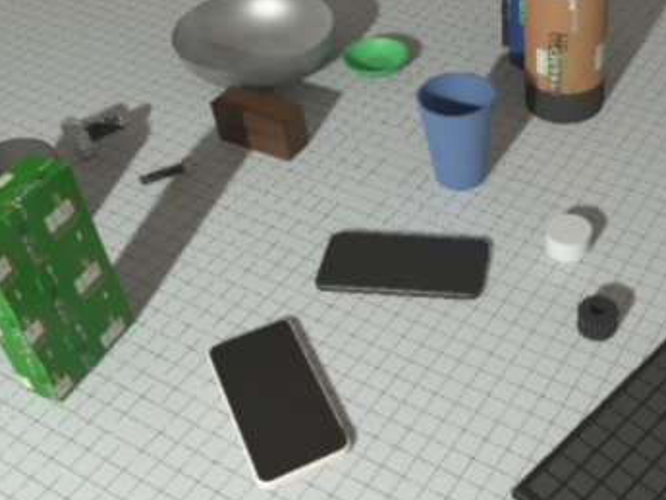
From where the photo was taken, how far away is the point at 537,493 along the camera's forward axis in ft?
2.207

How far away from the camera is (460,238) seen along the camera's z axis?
2.902ft

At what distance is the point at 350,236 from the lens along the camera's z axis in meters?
0.909

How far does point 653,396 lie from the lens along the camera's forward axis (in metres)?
0.711

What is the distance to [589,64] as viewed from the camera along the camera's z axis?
95.2 centimetres

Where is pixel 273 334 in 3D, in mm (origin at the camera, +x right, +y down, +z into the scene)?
(-49, 72, 833)

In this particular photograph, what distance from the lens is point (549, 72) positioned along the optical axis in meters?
0.964

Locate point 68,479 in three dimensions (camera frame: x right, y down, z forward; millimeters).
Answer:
(-195, 172, 770)

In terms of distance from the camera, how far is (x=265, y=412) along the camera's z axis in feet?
2.542

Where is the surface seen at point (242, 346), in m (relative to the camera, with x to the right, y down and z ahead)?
(-0.074, 0.081, 0.829)

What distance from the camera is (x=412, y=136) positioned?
102.3 centimetres

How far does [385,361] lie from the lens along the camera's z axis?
0.802 metres
